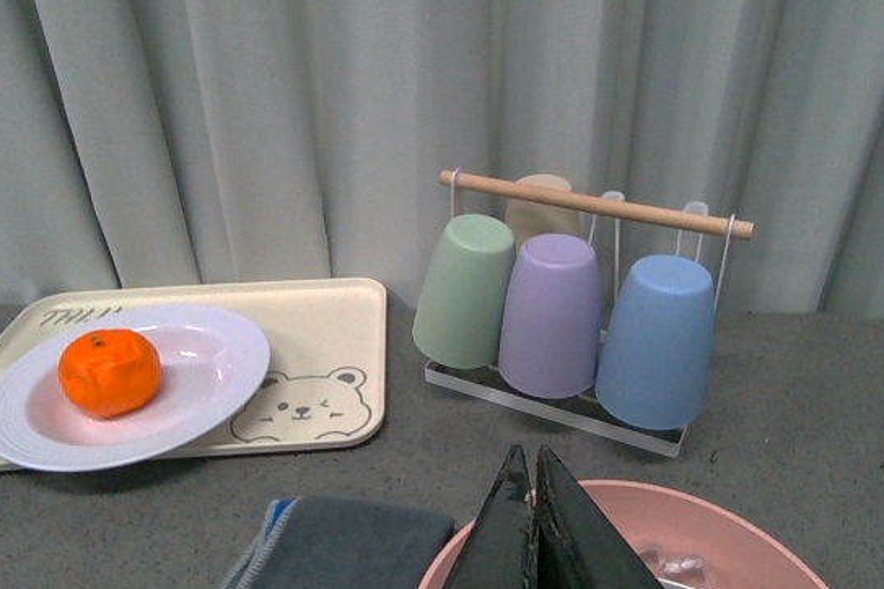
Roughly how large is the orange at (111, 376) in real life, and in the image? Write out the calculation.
Physical size ≈ 7.2 cm
Endpoints: (96, 330), (123, 412)
Apparent size = √((123 - 96)² + (412 - 330)²) = 86 px
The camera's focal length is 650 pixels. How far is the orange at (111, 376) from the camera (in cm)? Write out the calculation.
Depth = focal length · physical size / apparent size = 650 · 7.2 / 86 = 54.4 cm
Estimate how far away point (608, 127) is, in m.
0.628
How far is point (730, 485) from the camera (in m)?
0.484
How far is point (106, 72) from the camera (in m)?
0.568
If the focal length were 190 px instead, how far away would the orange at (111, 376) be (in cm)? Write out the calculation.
Depth = focal length · physical size / apparent size = 190 · 7.2 / 86 = 15.9 cm
